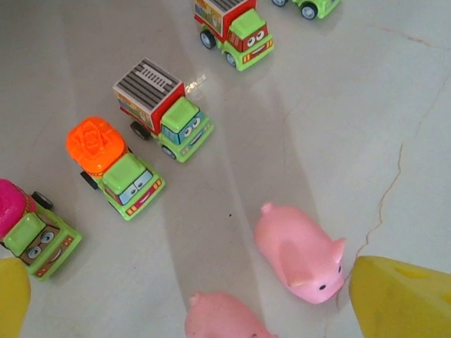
The real width of the pink pig toy located at (303, 256) is roughly 3.0 cm.
The pink pig toy located at (303, 256) lies at roughly 15.1 cm from the camera.
Judging from the image, the pink pig toy located at (303, 256) is about 4.3 cm long.
